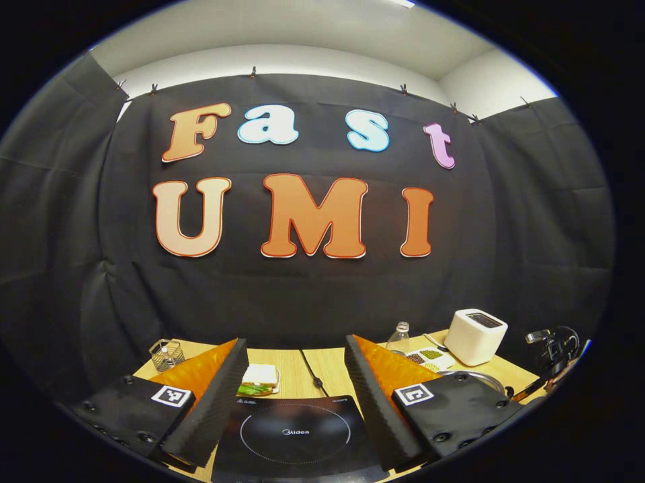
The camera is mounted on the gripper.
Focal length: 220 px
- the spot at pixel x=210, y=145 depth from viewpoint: 0.624 m
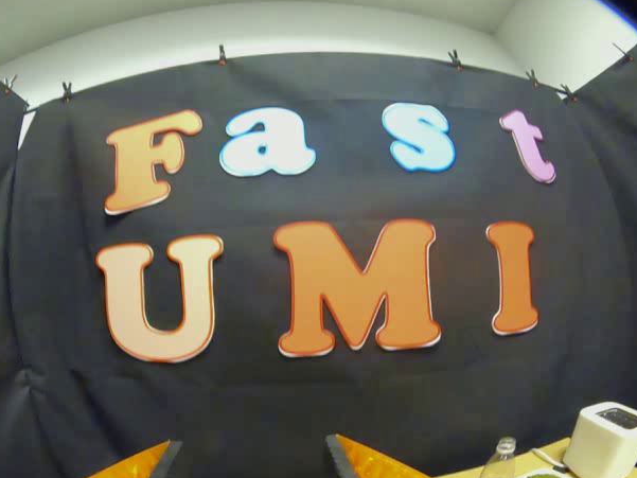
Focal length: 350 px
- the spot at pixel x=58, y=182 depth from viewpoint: 0.727 m
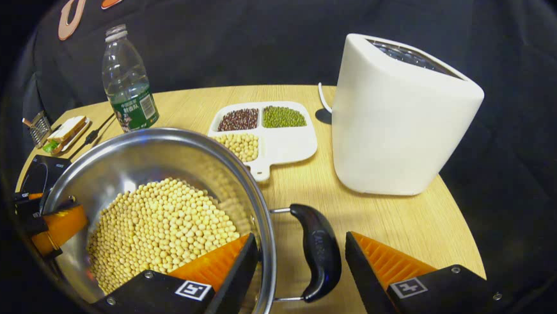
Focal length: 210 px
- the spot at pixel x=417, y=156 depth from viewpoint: 0.155 m
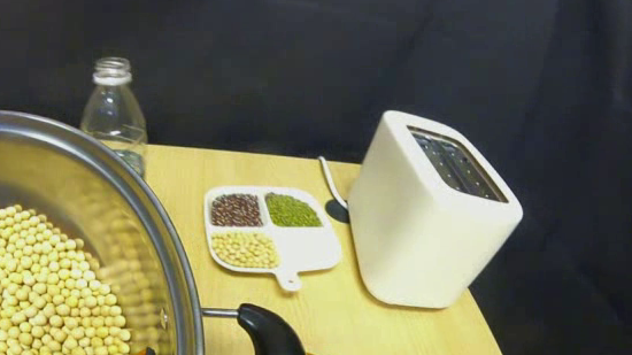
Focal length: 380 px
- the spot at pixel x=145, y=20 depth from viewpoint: 0.499 m
